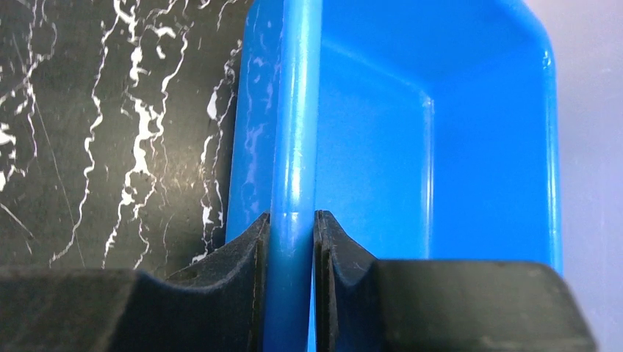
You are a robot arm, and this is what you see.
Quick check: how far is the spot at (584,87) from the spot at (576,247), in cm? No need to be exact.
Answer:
I'd say 18 centimetres.
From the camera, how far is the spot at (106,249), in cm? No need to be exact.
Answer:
That's 25 centimetres.
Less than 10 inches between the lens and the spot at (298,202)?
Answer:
yes
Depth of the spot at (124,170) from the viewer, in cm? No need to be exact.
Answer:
It's roughly 26 centimetres from the lens.
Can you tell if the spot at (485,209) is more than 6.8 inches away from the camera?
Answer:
yes
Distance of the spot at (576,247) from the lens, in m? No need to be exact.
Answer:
Around 0.34 metres.
